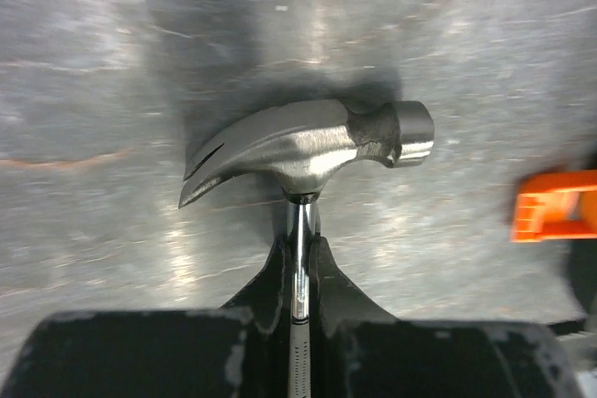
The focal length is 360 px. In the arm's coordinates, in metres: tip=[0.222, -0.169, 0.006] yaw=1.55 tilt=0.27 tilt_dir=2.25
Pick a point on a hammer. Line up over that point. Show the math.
Hammer: pixel (304, 137)
Where the gripper would land: (300, 240)
Gap right in the picture ≈ -0.002 m
Gap up in the picture ≈ 0.061 m
Picture right, in the arm's axes = (cos(yaw), sin(yaw)) = (cos(1.55), sin(1.55)) = (0.021, 1.000)
Picture up, in the arm's axes = (-sin(yaw), cos(yaw)) = (-1.000, 0.021)
Move = gap right * picture right + gap up * picture up = -0.002 * (0.021, 1.000) + 0.061 * (-1.000, 0.021) = (-0.061, -0.001) m
Target = tip + move = (0.222, -0.169) + (-0.061, -0.001) = (0.161, -0.170) m
Length of the move = sqrt((-0.061)^2 + (-0.001)^2) = 0.061 m
Lined up before moving (within 0.02 m)? 0.061 >= 0.02, so no
